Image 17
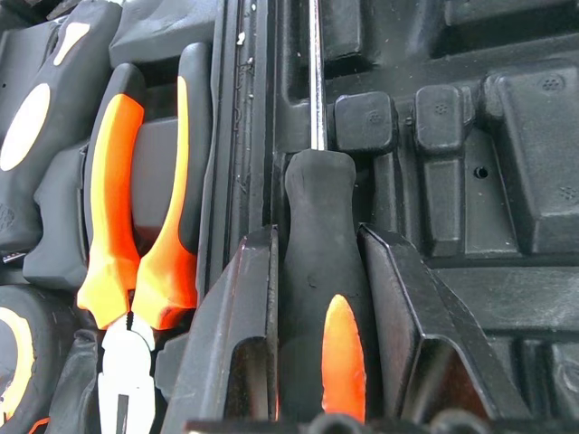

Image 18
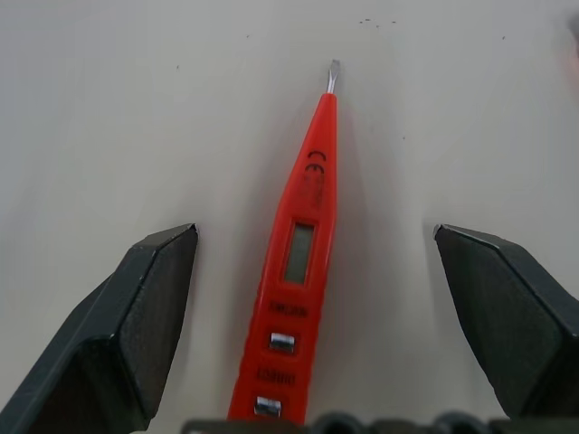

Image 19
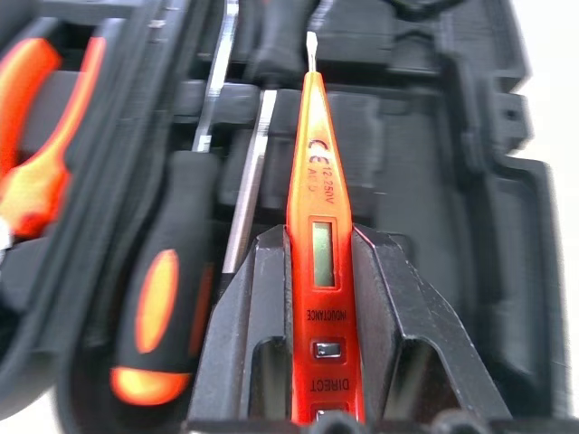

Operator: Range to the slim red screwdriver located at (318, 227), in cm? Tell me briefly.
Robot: Roughly 9.2 centimeters from the viewpoint.
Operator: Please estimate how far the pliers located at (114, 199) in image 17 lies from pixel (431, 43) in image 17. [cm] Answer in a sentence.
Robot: I get 12.4 centimeters.
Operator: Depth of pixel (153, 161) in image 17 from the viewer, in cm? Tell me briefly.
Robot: Approximately 13.5 centimeters.
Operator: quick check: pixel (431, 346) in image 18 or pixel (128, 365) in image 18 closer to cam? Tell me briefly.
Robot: Pixel (128, 365) in image 18, by the look of it.
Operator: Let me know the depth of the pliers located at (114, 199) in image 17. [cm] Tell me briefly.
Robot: Maybe 13.2 centimeters.
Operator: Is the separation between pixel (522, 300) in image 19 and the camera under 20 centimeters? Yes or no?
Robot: yes
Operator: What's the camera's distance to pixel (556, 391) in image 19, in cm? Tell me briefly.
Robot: Roughly 9.5 centimeters.
